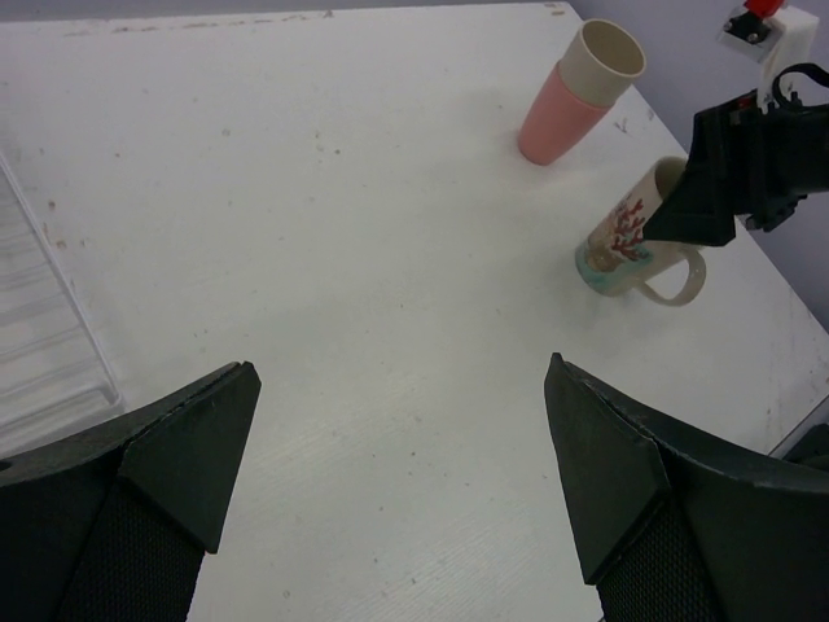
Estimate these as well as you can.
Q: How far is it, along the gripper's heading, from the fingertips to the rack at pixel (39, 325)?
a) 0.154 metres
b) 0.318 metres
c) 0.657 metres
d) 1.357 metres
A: a
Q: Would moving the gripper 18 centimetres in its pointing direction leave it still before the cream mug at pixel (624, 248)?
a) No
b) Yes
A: b
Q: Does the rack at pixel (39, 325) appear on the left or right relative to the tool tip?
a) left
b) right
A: a
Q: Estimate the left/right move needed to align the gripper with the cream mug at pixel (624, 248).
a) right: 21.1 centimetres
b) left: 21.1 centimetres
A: a
